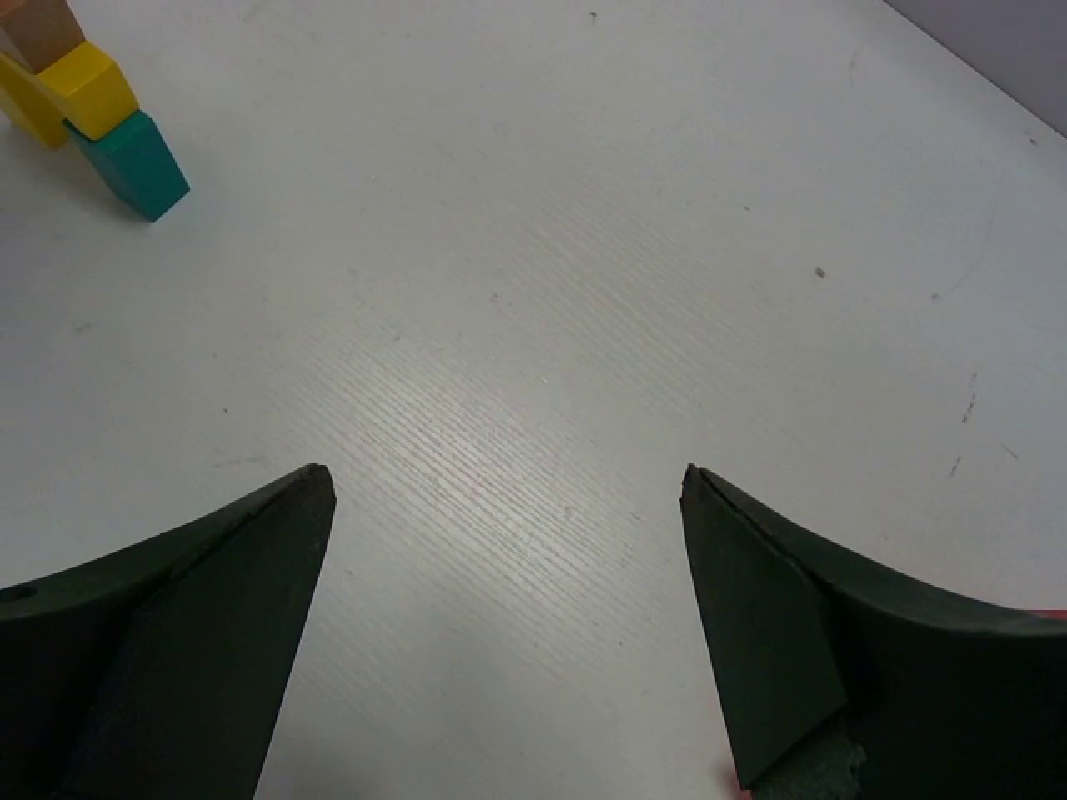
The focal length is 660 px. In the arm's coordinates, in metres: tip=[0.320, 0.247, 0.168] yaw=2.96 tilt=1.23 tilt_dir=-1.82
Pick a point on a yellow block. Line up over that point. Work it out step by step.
Yellow block: pixel (87, 87)
Going straight down, the gripper lands at: (461, 558)
Gap right in the image ≈ -0.155 m
Gap up in the image ≈ 0.163 m
Image right, in the arm's axes = (cos(yaw), sin(yaw)) = (cos(2.96), sin(2.96)) = (-0.984, 0.181)
Image up, in the arm's axes = (-sin(yaw), cos(yaw)) = (-0.181, -0.984)
Move = gap right · image right + gap up · image up = -0.155 · (-0.984, 0.181) + 0.163 · (-0.181, -0.984) = (0.123, -0.188) m
Goal = tip + move = (0.320, 0.247) + (0.123, -0.188) = (0.443, 0.059) m
Length of the move = √(0.123² + (-0.188)²) = 0.225 m
Lined up already (within 0.02 m)? 0.225 ≥ 0.02, so no
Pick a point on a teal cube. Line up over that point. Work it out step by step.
Teal cube: pixel (135, 162)
Going straight down, the gripper lands at: (461, 558)
Gap right in the image ≈ -0.151 m
Gap up in the image ≈ 0.159 m
Image right, in the arm's axes = (cos(yaw), sin(yaw)) = (cos(2.96), sin(2.96)) = (-0.984, 0.181)
Image up, in the arm's axes = (-sin(yaw), cos(yaw)) = (-0.181, -0.984)
Move = gap right · image right + gap up · image up = -0.151 · (-0.984, 0.181) + 0.159 · (-0.181, -0.984) = (0.120, -0.184) m
Goal = tip + move = (0.320, 0.247) + (0.120, -0.184) = (0.440, 0.063) m
Length of the move = √(0.120² + (-0.184)²) = 0.220 m
Lined up already (within 0.02 m)? 0.220 ≥ 0.02, so no
